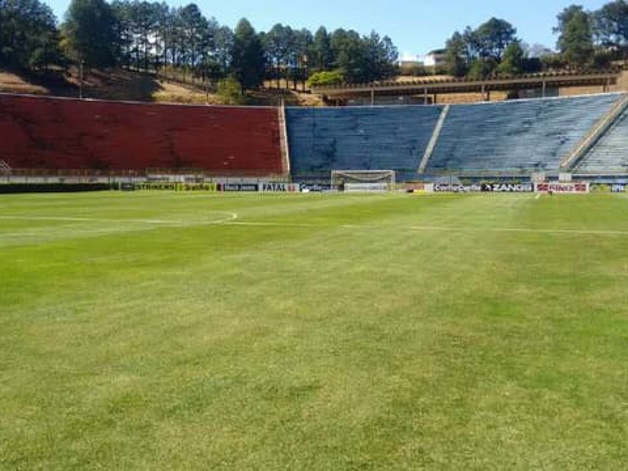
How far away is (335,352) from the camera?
633 centimetres

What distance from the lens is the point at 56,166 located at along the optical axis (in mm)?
80410

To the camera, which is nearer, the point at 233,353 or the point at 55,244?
the point at 233,353

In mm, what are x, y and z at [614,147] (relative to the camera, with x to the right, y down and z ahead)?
(38310, -11265, 78631)

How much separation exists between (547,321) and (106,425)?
535 cm

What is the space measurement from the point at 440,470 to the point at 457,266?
869 cm

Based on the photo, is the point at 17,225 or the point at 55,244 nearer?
the point at 55,244

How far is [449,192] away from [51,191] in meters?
41.0

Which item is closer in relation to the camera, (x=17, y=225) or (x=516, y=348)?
(x=516, y=348)

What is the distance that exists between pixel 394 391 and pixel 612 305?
4801 mm

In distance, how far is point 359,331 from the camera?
7.18 meters

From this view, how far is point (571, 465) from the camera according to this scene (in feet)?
12.8

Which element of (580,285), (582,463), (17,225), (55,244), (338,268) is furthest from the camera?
(17,225)

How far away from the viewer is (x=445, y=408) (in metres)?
4.81

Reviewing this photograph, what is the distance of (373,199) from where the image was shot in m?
47.5

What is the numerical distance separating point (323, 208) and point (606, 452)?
1163 inches

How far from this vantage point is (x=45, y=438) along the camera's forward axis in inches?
171

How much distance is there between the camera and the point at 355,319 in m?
7.76

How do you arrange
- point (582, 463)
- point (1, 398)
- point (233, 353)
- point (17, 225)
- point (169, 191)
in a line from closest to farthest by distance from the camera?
1. point (582, 463)
2. point (1, 398)
3. point (233, 353)
4. point (17, 225)
5. point (169, 191)

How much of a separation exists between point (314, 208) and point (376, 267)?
21.3 m

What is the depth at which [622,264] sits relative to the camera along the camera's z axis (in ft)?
40.7

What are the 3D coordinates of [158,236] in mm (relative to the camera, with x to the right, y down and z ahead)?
(-4490, 20, 18172)

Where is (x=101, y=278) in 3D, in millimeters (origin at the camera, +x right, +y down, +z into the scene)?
(-3681, 737, 10885)
